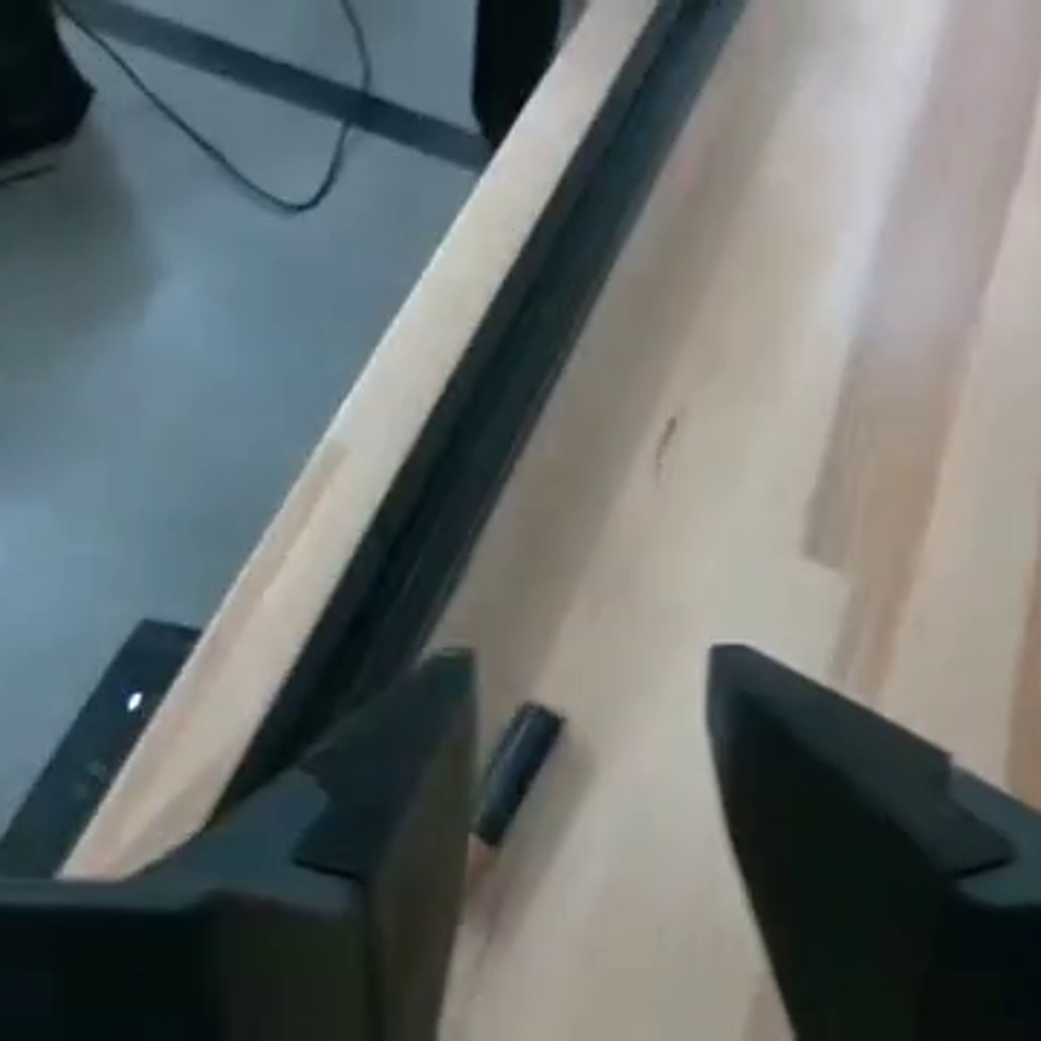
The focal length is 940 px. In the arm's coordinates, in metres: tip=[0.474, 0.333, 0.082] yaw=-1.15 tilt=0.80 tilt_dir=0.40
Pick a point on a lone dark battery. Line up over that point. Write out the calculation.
Lone dark battery: pixel (513, 767)
Going straight down, the gripper lands at: (566, 812)
Gap right in the image ≈ -0.010 m
Gap up in the image ≈ 0.008 m
Image right, in the arm's axes = (cos(yaw), sin(yaw)) = (cos(-1.15), sin(-1.15)) = (0.408, -0.913)
Image up, in the arm's axes = (-sin(yaw), cos(yaw)) = (0.913, 0.408)
Move = gap right * image right + gap up * image up = -0.010 * (0.408, -0.913) + 0.008 * (0.913, 0.408) = (0.003, 0.012) m
Target = tip + move = (0.474, 0.333) + (0.003, 0.012) = (0.477, 0.345) m
Distance to move = sqrt(0.003^2 + 0.012^2) = 0.012 m
Already lined up (within 0.02 m)? 0.012 < 0.02, so yes
